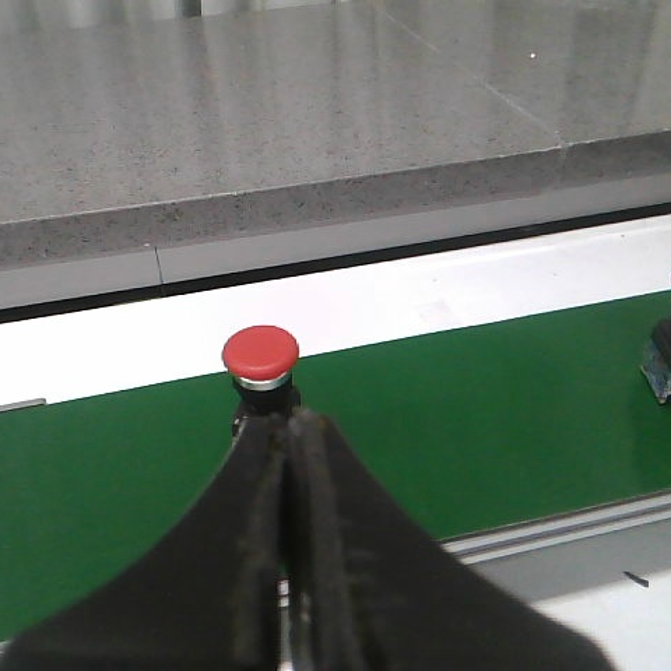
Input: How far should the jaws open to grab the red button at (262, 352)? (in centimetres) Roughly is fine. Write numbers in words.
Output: four centimetres
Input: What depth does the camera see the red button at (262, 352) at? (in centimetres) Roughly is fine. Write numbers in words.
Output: thirty-two centimetres
